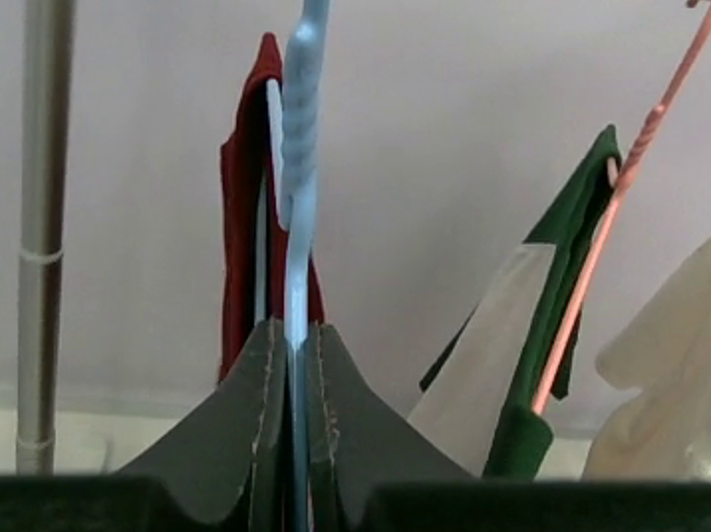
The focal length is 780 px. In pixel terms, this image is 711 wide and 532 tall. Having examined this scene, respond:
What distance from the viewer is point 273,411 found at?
0.098m

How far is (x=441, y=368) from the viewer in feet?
2.111

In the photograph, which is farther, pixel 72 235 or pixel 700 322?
pixel 72 235

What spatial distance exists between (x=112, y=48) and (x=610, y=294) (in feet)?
1.781

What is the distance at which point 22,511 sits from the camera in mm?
33

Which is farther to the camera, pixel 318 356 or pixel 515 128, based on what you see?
pixel 515 128

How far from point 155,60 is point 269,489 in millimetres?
565

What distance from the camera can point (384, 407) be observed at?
101 mm

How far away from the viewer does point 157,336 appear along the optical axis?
2.541ft

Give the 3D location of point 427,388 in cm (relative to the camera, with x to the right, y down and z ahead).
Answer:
(6.1, 10.4, 66.7)

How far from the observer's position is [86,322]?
0.751 meters

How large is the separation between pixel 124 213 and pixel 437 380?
308 millimetres

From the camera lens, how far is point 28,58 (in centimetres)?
30.9

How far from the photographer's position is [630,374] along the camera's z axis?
68.9cm

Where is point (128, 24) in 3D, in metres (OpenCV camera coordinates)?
(-0.171, -0.181, 0.567)

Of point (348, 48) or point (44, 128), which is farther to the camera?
point (348, 48)

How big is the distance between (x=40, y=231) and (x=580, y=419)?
0.736 m

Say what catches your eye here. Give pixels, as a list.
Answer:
- red shirt (245, 219)
- blue hanger (312, 60)
